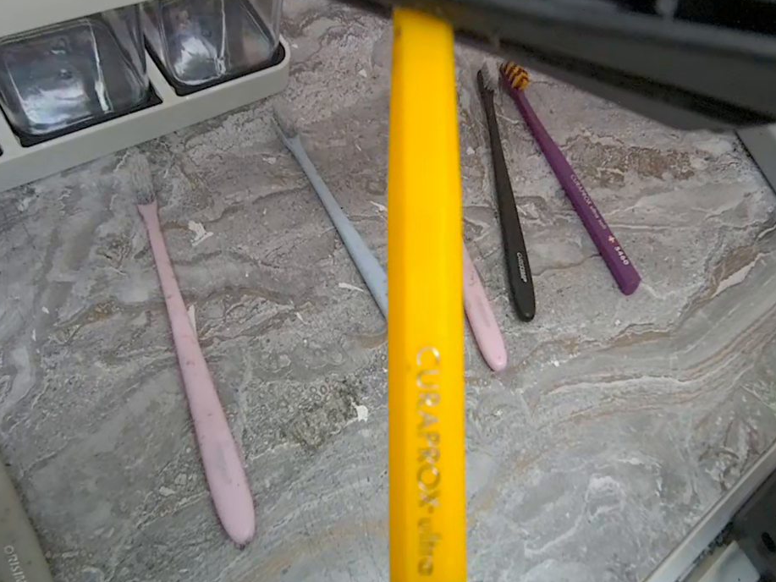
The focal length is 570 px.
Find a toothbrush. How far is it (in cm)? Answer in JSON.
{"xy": [219, 451], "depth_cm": 25.1}
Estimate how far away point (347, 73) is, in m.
0.37
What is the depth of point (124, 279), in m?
0.28
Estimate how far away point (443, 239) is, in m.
0.08
